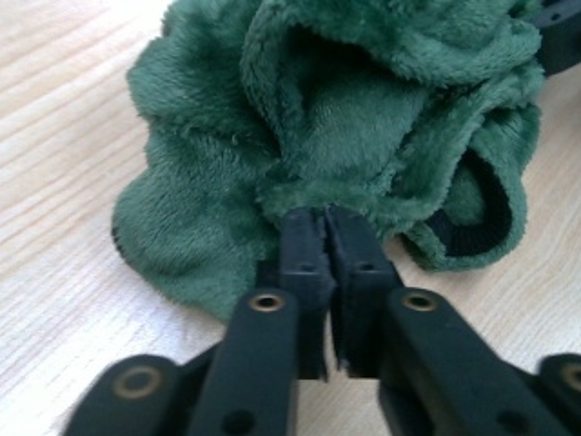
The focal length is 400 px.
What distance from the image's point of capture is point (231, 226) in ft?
0.33

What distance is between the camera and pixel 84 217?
136mm

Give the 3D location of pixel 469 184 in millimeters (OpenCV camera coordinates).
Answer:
(63, -12, 141)

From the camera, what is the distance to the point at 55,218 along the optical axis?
0.13m

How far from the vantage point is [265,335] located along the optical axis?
0.06 meters

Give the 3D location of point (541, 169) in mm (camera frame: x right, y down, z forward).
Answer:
(111, -21, 176)

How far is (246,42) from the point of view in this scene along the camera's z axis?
0.326 ft

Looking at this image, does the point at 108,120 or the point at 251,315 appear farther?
the point at 108,120

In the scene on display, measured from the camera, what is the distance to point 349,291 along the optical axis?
7.5cm

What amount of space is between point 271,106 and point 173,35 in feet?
0.10

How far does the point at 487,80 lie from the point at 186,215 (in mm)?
105

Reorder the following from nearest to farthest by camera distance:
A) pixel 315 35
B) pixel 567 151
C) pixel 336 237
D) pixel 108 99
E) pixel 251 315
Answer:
pixel 251 315 → pixel 336 237 → pixel 315 35 → pixel 108 99 → pixel 567 151

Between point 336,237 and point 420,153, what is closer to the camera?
point 336,237

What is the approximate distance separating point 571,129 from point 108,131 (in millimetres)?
207

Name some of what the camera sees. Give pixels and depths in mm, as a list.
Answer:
- cloth (349, 100): 124 mm

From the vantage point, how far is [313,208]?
0.10 m

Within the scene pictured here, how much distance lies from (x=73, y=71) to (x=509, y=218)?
174mm

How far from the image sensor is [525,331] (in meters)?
0.15
